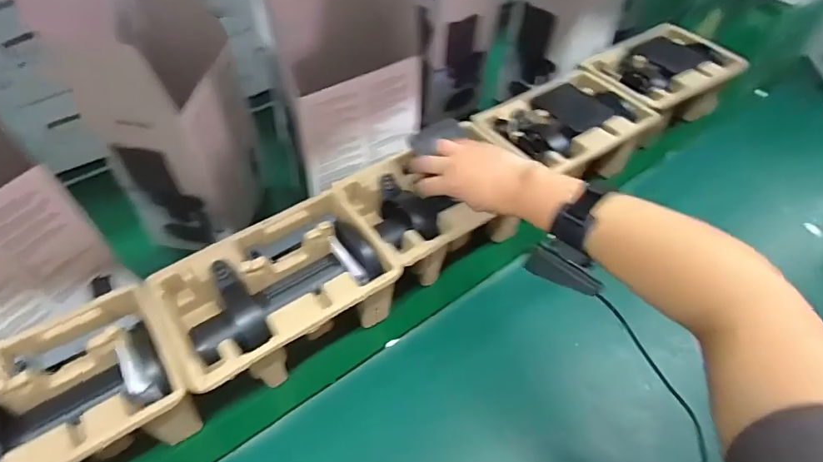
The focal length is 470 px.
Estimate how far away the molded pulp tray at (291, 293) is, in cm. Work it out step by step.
Edges: (174, 353), (390, 246)
Physical size ≈ 26.6 cm
Size in the image = √((390 - 174)² + (353 - 246)²) = 241 px
Depth = focal length · physical size / size in the image = 470 · 26.6 / 241 = 51.9 cm
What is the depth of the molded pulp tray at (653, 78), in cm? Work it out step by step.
Edges: (579, 67), (748, 62)
Physical size ≈ 27.9 cm
Size in the image = √((748 - 579)² + (67 - 62)²) = 169 px
Depth = focal length · physical size / size in the image = 470 · 27.9 / 169 = 77.6 cm
